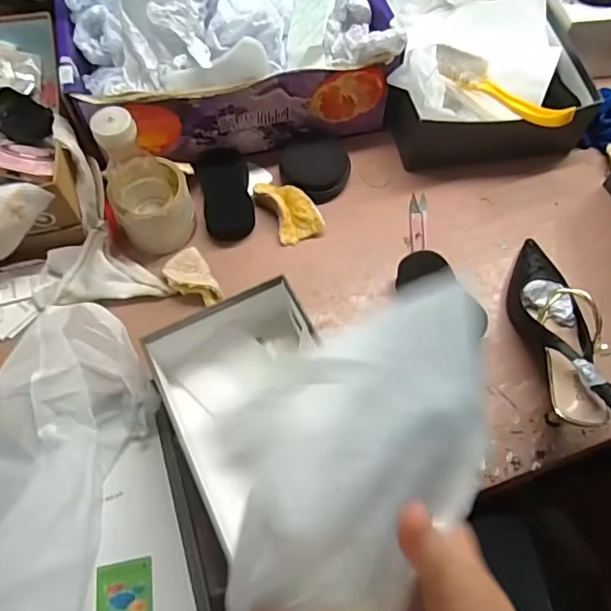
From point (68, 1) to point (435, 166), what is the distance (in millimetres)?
496

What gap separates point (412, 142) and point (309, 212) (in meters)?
0.18

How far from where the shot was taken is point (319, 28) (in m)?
0.62

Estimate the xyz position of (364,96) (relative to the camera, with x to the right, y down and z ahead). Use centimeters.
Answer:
(7.8, -27.6, 67.5)

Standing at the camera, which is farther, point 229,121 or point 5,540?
point 229,121

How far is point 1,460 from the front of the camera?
0.51 m

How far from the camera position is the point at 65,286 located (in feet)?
2.05

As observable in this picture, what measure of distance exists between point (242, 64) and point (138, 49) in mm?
123

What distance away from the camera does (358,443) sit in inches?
10.79

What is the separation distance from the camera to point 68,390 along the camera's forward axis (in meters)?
0.53

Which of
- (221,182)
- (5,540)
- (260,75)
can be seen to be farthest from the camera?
(221,182)

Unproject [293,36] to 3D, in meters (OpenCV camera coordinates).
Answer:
(-0.014, -0.336, 0.638)

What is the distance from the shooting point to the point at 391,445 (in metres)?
0.28

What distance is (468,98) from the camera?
0.68 meters

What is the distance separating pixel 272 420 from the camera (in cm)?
27.6

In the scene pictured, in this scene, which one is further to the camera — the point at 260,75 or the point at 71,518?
the point at 260,75

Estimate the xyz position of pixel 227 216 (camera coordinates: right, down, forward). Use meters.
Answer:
(-0.098, -0.115, 0.675)

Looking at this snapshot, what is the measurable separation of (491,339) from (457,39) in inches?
20.07

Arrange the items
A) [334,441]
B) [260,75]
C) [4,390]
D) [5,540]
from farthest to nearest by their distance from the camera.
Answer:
[260,75]
[4,390]
[5,540]
[334,441]

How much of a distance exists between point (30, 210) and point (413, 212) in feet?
1.49

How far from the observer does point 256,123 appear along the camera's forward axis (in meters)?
0.67

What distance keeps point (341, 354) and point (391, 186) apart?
1.527 feet

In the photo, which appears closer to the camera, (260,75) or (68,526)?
(68,526)
